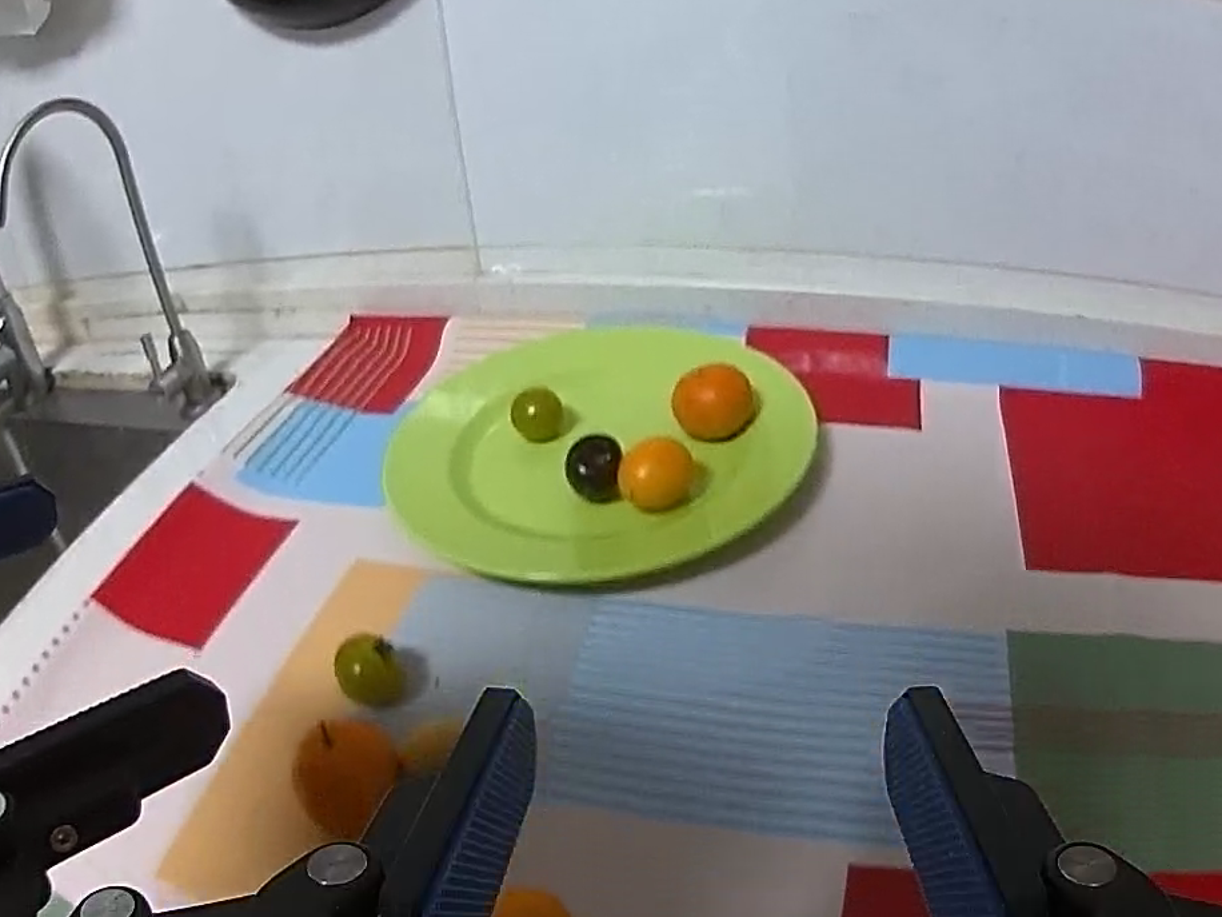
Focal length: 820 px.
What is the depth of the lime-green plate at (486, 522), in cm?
40.3
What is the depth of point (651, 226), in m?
0.49
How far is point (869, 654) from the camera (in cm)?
30.8
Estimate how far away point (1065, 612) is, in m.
0.32
